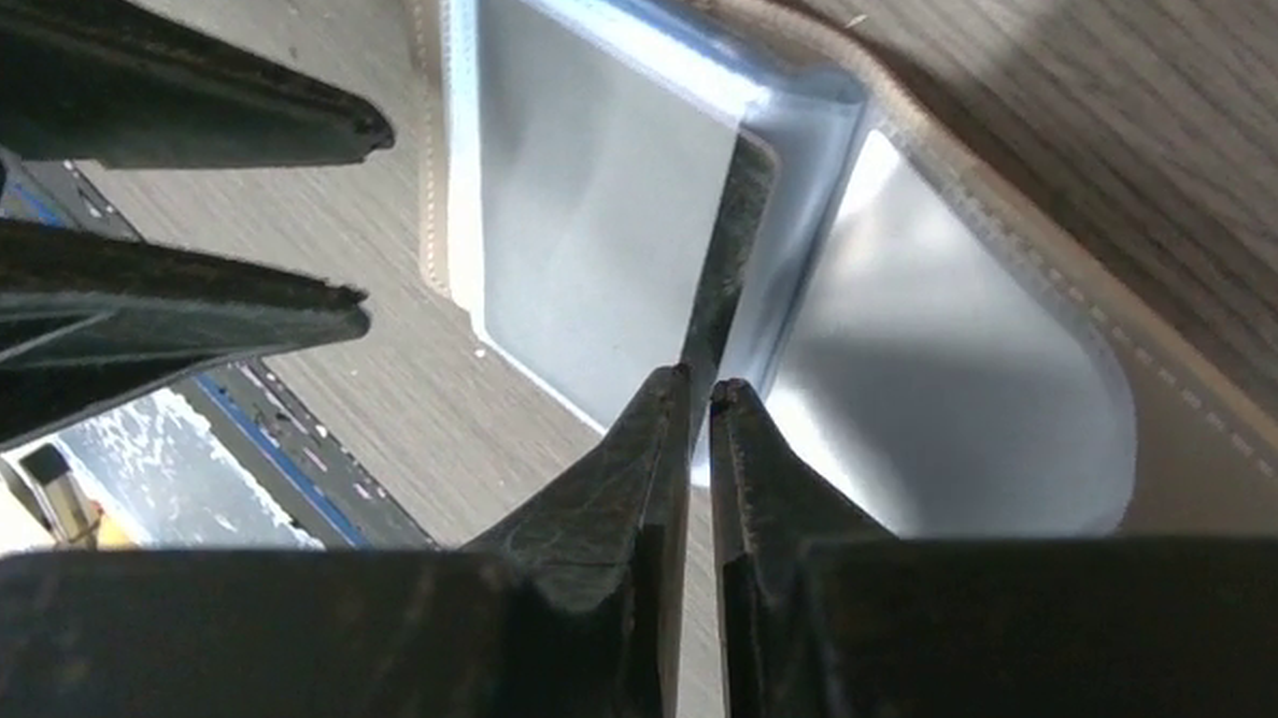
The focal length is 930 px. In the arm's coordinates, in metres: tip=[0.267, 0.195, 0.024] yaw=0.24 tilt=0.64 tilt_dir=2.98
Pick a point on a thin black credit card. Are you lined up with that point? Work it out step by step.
Thin black credit card: pixel (741, 248)
Going straight down, the gripper lands at: (756, 333)
Gap right in the picture ≈ 0.008 m
Gap up in the picture ≈ 0.031 m
Picture right, in the arm's axes = (cos(yaw), sin(yaw)) = (cos(0.24), sin(0.24)) = (0.971, 0.238)
Picture up, in the arm's axes = (-sin(yaw), cos(yaw)) = (-0.238, 0.971)
Move = gap right * picture right + gap up * picture up = 0.008 * (0.971, 0.238) + 0.031 * (-0.238, 0.971) = (0.000, 0.032) m
New position = tip + move = (0.267, 0.195) + (0.000, 0.032) = (0.267, 0.227) m
Distance to move = sqrt(0.000^2 + 0.032^2) = 0.032 m
Lined up (within 0.02 m)? 0.032 >= 0.02, so no
